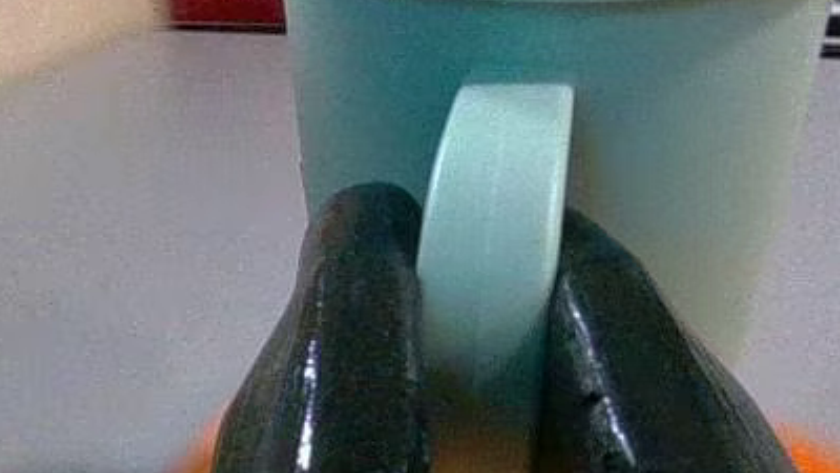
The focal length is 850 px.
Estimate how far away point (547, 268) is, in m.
0.072
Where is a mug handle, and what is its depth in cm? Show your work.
Pixel: (488, 251)
Endpoints: (422, 289), (547, 304)
Span in pixels = √((547 − 422)² + (304 − 289)²) = 126 px
Real span ≈ 1.1 cm
Distance from the camera = focal length × real span / span in pixels = 850 × 1.1 / 126 = 7.4 cm
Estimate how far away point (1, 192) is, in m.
0.460
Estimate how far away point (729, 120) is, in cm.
10.5
